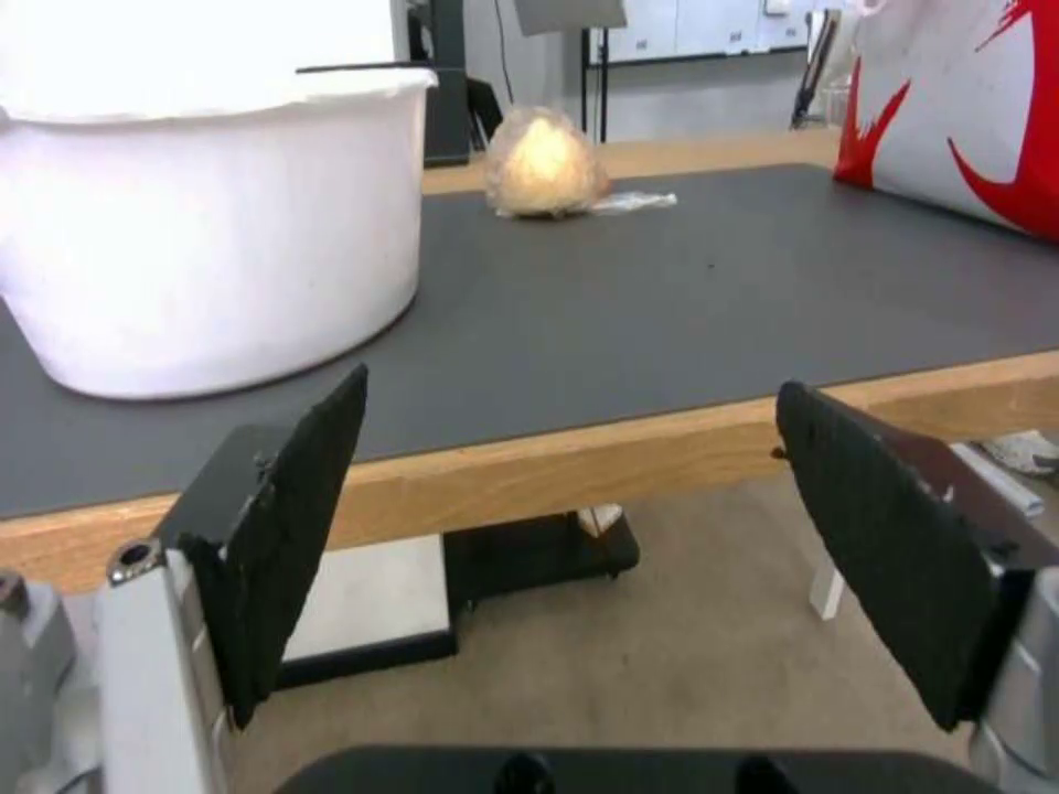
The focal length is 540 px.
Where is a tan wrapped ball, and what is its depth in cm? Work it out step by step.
Location: (543, 167)
Edge pixels: (483, 164), (595, 157)
Span in pixels = √((595 − 483)² + (164 − 157)²) = 112 px
Real span ≈ 9.6 cm
Distance = focal length × real span ÷ span in pixels = 540 × 9.6 ÷ 112 = 46.3 cm
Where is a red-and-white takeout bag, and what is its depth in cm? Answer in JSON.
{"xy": [971, 110], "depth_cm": 35.9}
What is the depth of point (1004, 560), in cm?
7.4
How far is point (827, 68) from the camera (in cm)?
206.0
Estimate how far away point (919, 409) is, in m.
0.244
